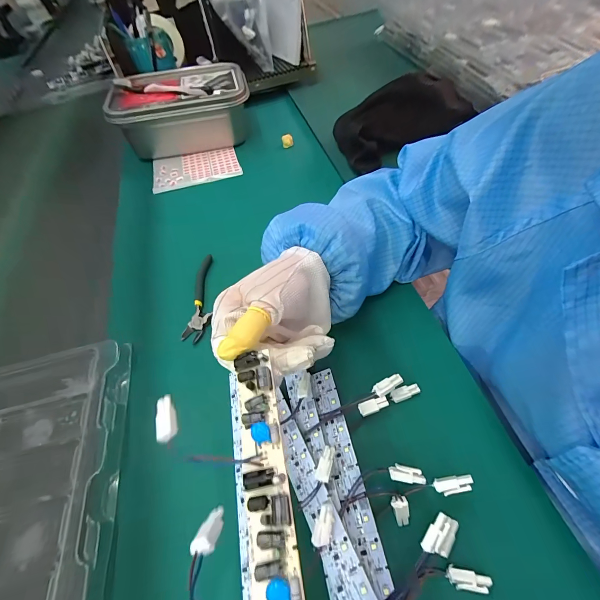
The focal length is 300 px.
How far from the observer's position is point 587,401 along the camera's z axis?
18.4cm

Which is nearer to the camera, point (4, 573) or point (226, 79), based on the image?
point (4, 573)

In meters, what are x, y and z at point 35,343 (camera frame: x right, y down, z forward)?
(-0.394, 0.065, 0.449)

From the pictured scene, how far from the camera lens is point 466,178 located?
0.838ft

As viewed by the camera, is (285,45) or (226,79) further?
(285,45)

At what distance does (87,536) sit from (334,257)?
0.934ft

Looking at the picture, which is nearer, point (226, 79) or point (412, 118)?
point (412, 118)

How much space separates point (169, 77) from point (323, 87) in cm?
35.4

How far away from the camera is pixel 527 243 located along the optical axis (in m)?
0.249

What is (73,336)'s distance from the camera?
0.468 meters

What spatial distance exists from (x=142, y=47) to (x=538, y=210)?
73.1 cm

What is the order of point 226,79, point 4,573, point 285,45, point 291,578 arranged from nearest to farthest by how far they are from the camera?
point 291,578 → point 4,573 → point 226,79 → point 285,45

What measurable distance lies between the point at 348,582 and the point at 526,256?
279 mm

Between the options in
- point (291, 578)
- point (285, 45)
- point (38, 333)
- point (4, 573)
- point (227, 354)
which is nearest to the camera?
point (291, 578)

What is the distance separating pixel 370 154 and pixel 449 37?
1.176ft

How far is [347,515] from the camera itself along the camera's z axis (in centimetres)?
23.2

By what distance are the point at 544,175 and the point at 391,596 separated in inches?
12.36

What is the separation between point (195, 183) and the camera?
20.35 inches

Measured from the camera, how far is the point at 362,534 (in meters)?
0.222

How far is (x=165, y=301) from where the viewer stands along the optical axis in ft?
1.680

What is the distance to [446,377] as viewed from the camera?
322 mm

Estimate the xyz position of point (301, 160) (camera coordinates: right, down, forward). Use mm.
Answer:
(3, -254, 549)

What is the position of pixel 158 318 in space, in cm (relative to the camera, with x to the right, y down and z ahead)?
(-24.0, 3.2, 51.0)
